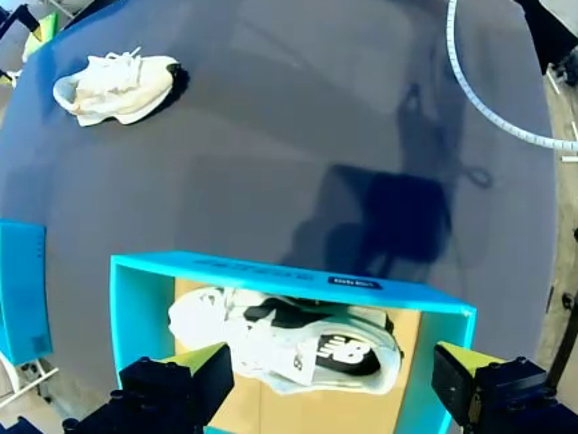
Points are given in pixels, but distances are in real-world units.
The vector from the spot at pixel column 247, row 184 to the spot at pixel column 293, row 282 has a length of 18.2 cm.
Looking at the spot at pixel column 293, row 282 and the spot at pixel column 374, row 94, the one further back is the spot at pixel column 374, row 94.
The distance from the camera to the spot at pixel column 263, row 333 is 27.7 cm.
In camera coordinates, the spot at pixel column 417, row 263 has a depth of 34.4 cm.
The spot at pixel column 211, row 202 sits 39.9 cm from the camera.
The spot at pixel column 247, row 184 is at a depth of 39.2 cm.
